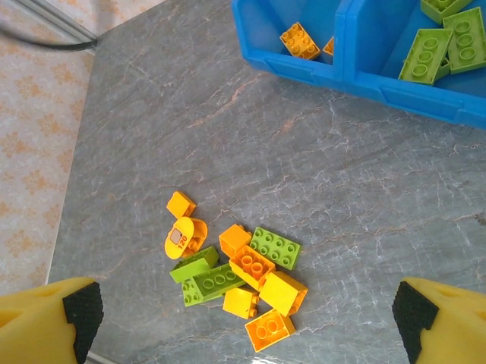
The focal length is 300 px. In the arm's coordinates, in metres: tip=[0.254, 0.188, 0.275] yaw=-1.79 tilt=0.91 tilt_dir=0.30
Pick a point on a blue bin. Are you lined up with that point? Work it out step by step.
Blue bin: at (373, 32)
Spot straight below the gripper: (383, 275)
Offset right in the image ≈ 0.033 m, ignoring height (the point only appears left of the landing spot because of the viewpoint)
Offset up in the image ≈ 0.236 m
Image right, in the arm's axes = (cos(yaw), sin(yaw)) = (cos(-1.79), sin(-1.79)) = (-0.217, -0.976)
Image up, in the arm's axes = (-sin(yaw), cos(yaw)) = (0.976, -0.217)
Move = offset right × image right + offset up × image up = 0.033 × (-0.217, -0.976) + 0.236 × (0.976, -0.217) = (0.223, -0.083) m
New position = tip + move = (0.254, 0.188) + (0.223, -0.083) = (0.477, 0.105) m
Length of the move = √(0.223² + (-0.083)²) = 0.238 m
Lined up (within 0.02 m)? 0.238 ≥ 0.02, so no
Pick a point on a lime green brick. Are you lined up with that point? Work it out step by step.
Lime green brick: at (203, 261)
Spot straight below the gripper: (383, 275)
Offset right in the image ≈ -0.208 m
Offset up in the image ≈ 0.017 m
Image right, in the arm's axes = (cos(yaw), sin(yaw)) = (cos(-1.79), sin(-1.79)) = (-0.217, -0.976)
Image up, in the arm's axes = (-sin(yaw), cos(yaw)) = (0.976, -0.217)
Move = offset right × image right + offset up × image up = -0.208 × (-0.217, -0.976) + 0.017 × (0.976, -0.217) = (0.062, 0.199) m
New position = tip + move = (0.254, 0.188) + (0.062, 0.199) = (0.316, 0.387) m
Length of the move = √(0.062² + 0.199²) = 0.208 m
Lined up (within 0.02 m)? 0.208 ≥ 0.02, so no
